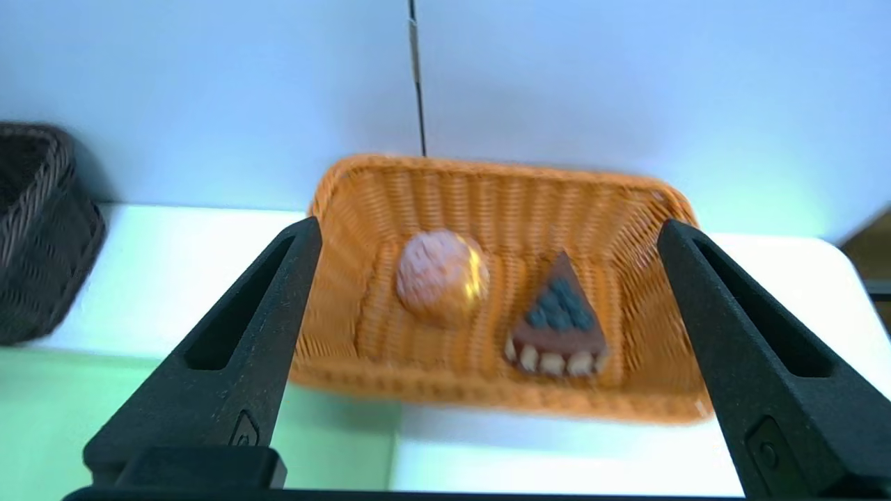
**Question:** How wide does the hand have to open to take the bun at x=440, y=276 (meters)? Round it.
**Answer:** Around 0.07 meters across.

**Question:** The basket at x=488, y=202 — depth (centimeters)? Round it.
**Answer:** 40 centimeters.

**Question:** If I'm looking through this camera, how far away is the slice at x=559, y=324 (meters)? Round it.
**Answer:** Somewhere near 0.32 meters.

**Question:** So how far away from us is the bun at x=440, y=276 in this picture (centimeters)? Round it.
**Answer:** 34 centimeters, roughly.

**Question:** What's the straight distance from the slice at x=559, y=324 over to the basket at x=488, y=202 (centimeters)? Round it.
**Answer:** Somewhere around 13 centimeters.

